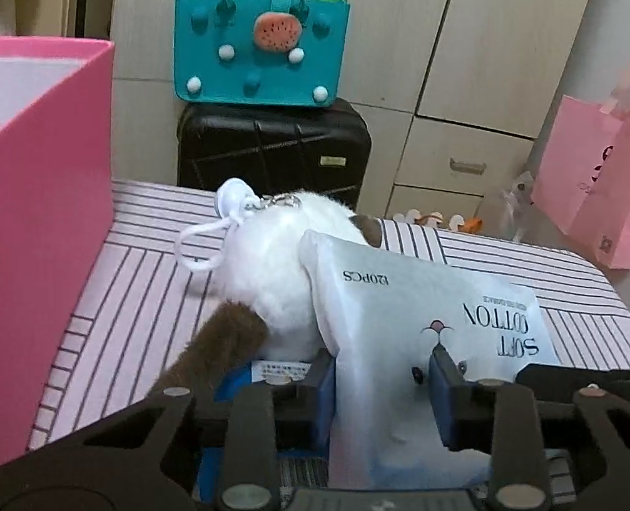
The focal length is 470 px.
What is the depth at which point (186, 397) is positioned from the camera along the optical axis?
0.10 m

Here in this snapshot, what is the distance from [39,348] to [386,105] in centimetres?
96.5

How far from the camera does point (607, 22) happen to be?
83.5 centimetres

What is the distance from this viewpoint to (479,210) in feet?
3.89

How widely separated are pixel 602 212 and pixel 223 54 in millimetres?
725

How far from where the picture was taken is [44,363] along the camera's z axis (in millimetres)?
172

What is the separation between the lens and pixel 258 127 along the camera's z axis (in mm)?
788

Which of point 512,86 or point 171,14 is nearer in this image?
point 171,14

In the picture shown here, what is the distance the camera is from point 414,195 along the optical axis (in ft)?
3.84

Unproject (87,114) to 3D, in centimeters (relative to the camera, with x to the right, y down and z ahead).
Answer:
(-10.8, -6.5, 19.3)

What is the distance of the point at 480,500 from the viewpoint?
0.06 m

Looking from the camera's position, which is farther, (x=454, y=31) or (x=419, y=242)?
(x=454, y=31)

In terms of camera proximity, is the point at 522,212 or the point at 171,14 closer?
the point at 171,14

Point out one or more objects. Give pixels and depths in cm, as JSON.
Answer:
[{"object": "white plush toy", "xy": [274, 268], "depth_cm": 17.4}, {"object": "black suitcase", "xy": [274, 149], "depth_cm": 80.9}, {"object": "pink paper bag", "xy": [606, 180], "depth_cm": 72.5}, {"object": "teal bag", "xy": [262, 49], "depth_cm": 72.3}, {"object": "striped bed sheet", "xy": [137, 305], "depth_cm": 22.5}]

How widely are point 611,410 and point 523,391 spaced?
0.070 ft

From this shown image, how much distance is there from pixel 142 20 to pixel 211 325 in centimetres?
91.0

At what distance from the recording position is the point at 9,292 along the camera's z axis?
0.14 meters

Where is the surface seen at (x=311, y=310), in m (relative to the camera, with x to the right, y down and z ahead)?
(-0.002, 0.020, 0.172)
